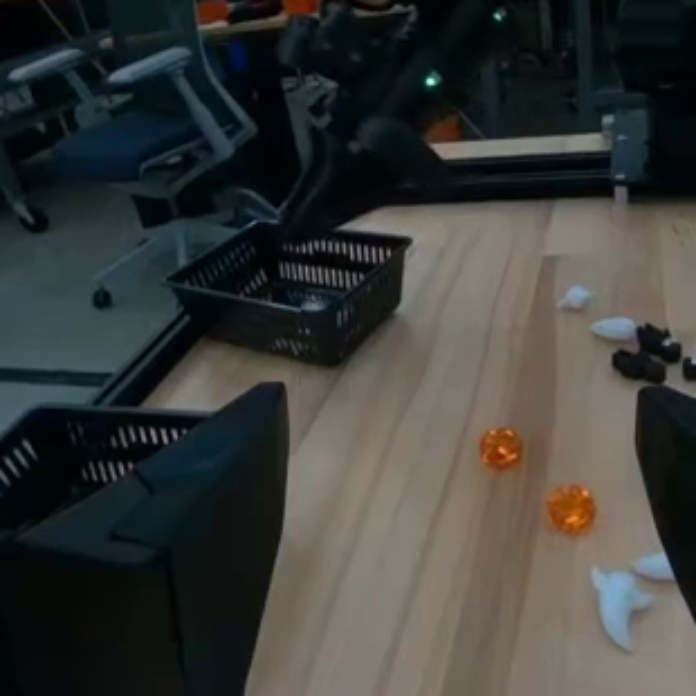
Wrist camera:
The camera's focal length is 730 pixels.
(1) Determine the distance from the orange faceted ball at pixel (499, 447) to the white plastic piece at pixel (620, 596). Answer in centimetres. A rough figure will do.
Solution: approximately 11 centimetres
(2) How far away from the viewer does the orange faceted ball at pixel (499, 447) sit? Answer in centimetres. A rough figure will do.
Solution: approximately 39 centimetres
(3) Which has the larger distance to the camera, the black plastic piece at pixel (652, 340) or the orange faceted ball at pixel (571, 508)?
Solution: the black plastic piece
